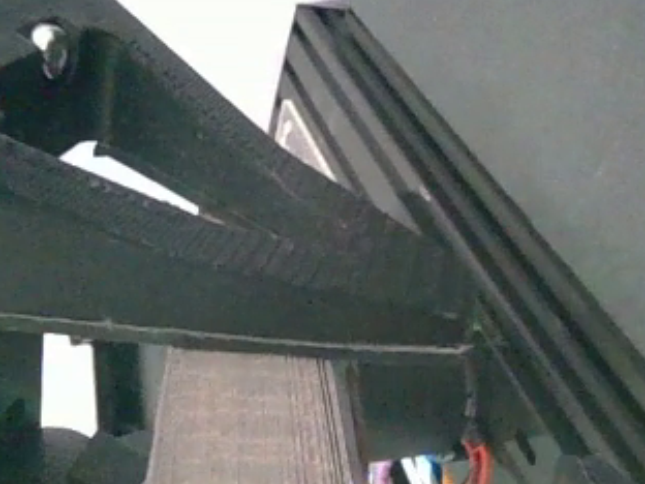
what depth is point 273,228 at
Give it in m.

Maybe 0.107 m.

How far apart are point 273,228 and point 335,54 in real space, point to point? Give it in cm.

I'd say 40.7 cm.

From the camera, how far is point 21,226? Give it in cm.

Point 21,226 sits about 8.1 cm away.

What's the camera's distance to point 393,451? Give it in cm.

It's 31.9 cm away.

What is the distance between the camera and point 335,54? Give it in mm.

Around 498 mm.

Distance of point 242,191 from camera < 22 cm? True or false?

true

